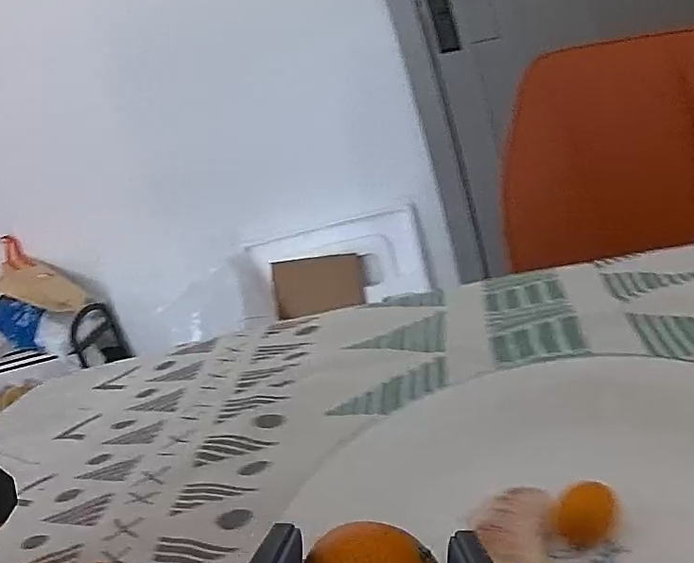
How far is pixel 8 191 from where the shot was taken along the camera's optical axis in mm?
1960

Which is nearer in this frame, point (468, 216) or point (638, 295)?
point (638, 295)

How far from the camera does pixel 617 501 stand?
0.774 feet

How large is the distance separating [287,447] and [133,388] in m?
0.219

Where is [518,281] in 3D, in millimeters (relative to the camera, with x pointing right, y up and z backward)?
(129, 2, -522)

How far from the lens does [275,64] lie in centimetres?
170.9

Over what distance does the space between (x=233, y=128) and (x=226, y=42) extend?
229mm

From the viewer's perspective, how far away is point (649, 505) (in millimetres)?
241

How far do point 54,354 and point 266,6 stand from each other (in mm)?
1076

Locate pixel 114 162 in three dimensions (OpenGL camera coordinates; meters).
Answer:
(-0.641, 0.340, -1.873)

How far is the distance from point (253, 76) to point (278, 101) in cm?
9.1

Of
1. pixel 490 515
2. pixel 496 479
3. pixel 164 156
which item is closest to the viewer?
pixel 490 515

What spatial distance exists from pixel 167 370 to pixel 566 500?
396mm

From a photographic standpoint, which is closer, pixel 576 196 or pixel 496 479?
pixel 496 479

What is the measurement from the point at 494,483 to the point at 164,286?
178.3 centimetres

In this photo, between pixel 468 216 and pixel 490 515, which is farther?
pixel 468 216

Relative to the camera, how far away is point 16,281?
191.1 cm

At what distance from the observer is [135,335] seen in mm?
2036

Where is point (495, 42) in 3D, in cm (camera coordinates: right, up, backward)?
(34.4, 57.4, -158.8)

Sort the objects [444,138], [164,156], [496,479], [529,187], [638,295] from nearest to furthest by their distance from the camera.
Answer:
1. [496,479]
2. [638,295]
3. [529,187]
4. [444,138]
5. [164,156]

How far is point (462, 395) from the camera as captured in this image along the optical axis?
0.313 m

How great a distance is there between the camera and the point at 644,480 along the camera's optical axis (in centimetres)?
25.1

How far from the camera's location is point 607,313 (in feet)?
1.367
